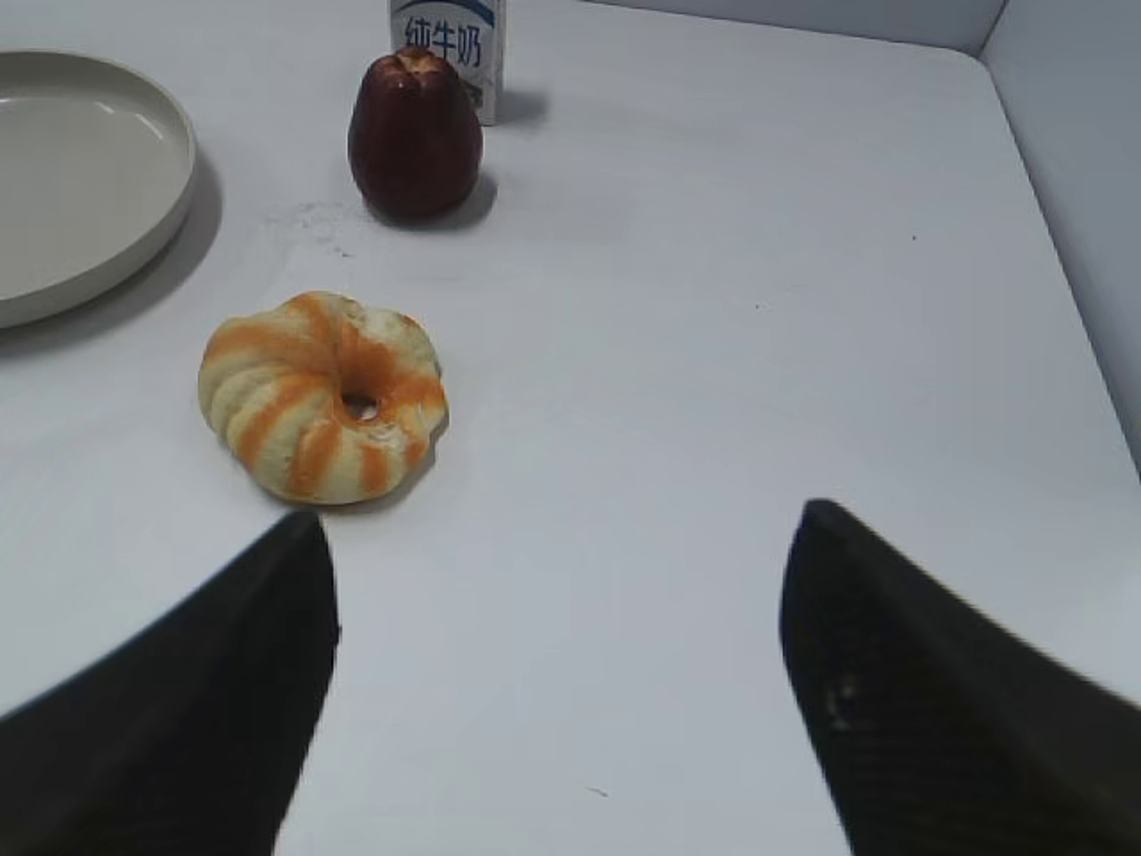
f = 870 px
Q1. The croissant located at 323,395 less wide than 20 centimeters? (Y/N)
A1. Y

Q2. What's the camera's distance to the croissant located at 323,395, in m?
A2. 0.375

